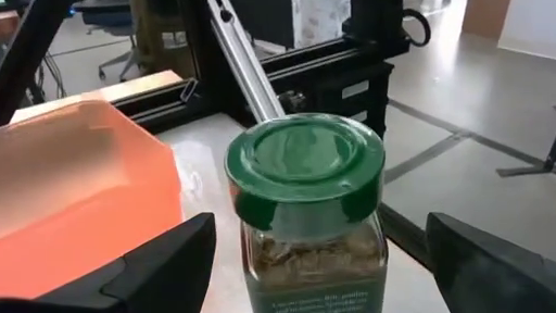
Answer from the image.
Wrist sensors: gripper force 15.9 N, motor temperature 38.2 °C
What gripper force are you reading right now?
15.9 N
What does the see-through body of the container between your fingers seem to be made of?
Clear glass
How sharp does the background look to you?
The background looks somewhat soft and lacks fine detail.
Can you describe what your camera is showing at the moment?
A glass spice jar with a green lid stands between two dark gripper fingers, above a white surface. An orange object is on the left, and black frame bars with a silver metal bar are behind the jar. Further back there is a pale floor with dark lines and part of an office chair.
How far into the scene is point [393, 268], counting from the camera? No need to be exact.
approx. 19 centimetres
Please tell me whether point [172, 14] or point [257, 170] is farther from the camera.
point [172, 14]
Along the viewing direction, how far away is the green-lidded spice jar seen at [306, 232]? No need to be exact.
approx. 9 centimetres
